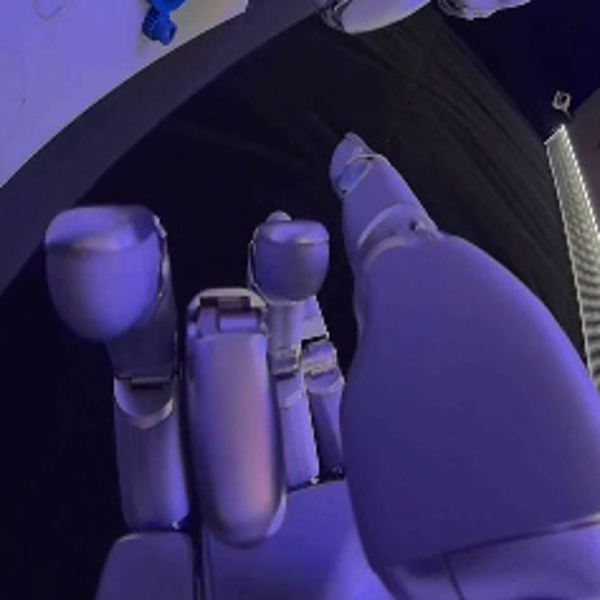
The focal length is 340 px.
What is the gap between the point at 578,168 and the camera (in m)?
2.011

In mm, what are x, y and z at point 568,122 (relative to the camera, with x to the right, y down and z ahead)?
(2380, -1304, 2250)

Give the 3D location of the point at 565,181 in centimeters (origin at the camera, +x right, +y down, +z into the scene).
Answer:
(211.0, -77.1, 209.6)

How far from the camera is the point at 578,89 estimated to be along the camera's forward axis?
2.031 metres

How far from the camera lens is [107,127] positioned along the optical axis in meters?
0.271

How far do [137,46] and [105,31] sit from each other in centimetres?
4.5

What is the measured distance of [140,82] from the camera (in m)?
0.277

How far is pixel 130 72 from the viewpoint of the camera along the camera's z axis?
0.787 ft

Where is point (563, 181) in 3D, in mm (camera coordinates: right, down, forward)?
(2102, -775, 2118)

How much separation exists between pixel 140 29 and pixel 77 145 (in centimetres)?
9.1

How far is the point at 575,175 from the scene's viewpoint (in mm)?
2013

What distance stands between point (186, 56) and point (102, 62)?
0.433ft

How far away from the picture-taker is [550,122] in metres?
2.343

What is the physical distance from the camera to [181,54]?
306 millimetres

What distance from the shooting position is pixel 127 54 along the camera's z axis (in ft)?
0.734
